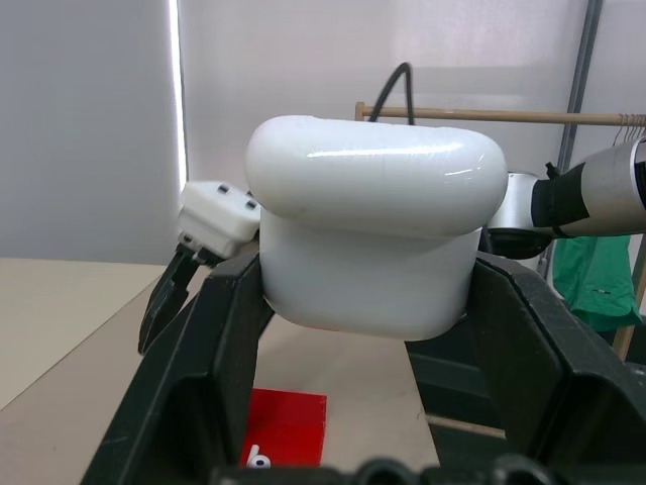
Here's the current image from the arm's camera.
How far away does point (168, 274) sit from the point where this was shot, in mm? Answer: 261 millimetres.
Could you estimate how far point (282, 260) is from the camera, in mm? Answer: 91 millimetres.
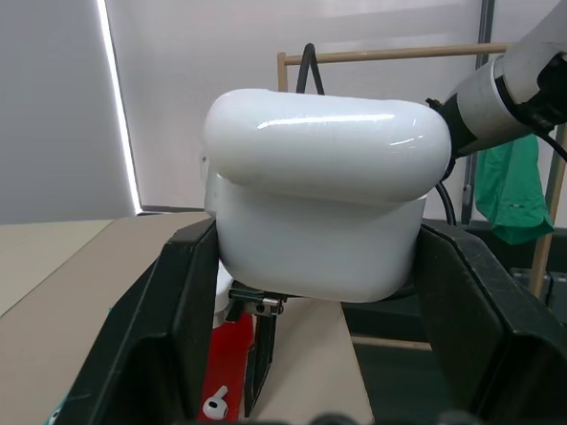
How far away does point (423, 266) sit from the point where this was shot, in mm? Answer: 92 millimetres.
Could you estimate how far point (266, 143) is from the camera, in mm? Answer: 75 millimetres.
